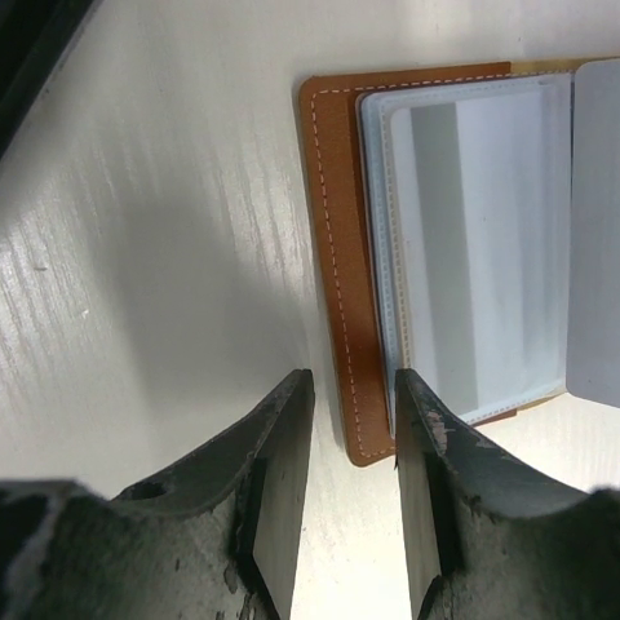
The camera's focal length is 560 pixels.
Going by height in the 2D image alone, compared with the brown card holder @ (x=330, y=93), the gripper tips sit lower.
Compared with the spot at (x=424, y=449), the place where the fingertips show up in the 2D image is higher.
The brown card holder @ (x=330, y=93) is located 72 millimeters from the end effector's fingertips.
